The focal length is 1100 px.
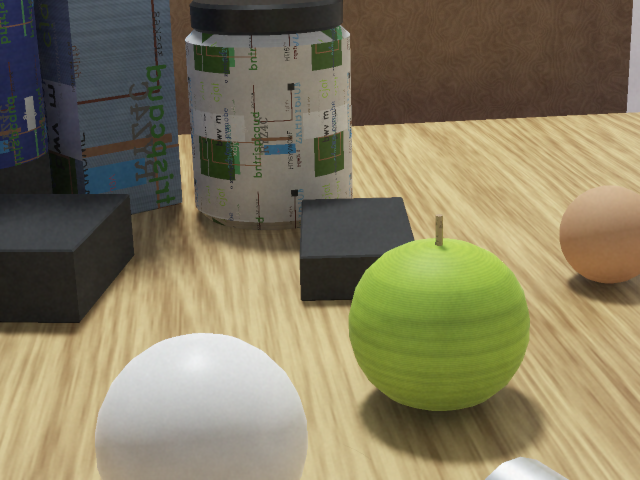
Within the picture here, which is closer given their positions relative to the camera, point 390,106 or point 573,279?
point 573,279

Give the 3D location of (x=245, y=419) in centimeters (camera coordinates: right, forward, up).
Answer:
(-1.8, 27.3, -4.4)

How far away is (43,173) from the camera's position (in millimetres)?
579

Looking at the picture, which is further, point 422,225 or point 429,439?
point 422,225

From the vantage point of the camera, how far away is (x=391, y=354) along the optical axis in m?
0.35

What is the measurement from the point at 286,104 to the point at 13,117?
0.14m

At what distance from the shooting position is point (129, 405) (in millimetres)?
277

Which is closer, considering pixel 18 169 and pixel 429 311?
pixel 429 311

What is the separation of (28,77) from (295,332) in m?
0.22

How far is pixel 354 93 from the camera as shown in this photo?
3.036 feet

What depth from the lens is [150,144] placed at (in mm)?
608

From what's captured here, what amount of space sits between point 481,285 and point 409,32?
59.8 cm

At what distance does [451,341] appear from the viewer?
0.34 meters

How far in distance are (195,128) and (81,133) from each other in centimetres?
6.0

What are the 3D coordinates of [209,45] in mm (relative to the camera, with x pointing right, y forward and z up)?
(-55, 552, 97)

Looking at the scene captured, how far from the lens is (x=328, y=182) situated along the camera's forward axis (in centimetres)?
57.5

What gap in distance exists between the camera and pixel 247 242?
1.828ft

